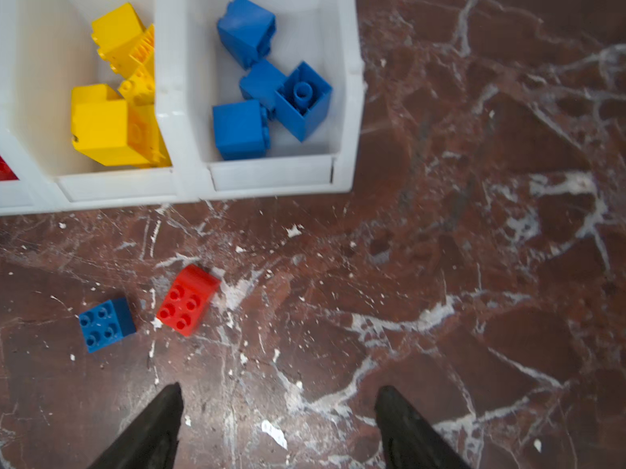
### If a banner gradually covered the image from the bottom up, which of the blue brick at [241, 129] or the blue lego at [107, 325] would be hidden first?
the blue lego

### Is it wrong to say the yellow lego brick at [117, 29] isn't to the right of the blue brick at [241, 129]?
no

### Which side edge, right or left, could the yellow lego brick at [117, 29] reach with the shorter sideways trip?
left

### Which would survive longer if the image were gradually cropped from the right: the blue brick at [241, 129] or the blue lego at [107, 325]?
the blue lego

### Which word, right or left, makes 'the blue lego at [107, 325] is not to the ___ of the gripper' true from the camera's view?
right

